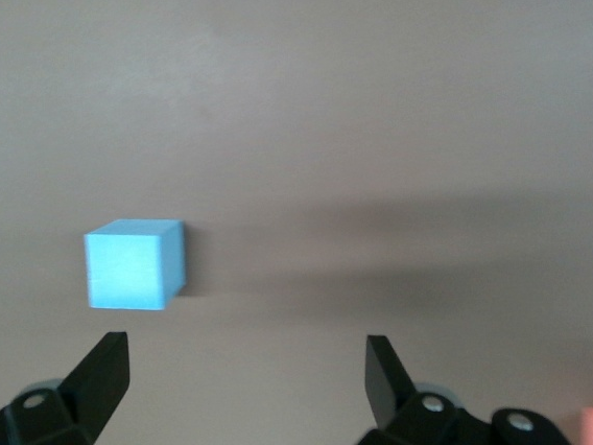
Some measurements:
what depth is the blue block at
12.3 inches
The blue block width?
3.3 inches
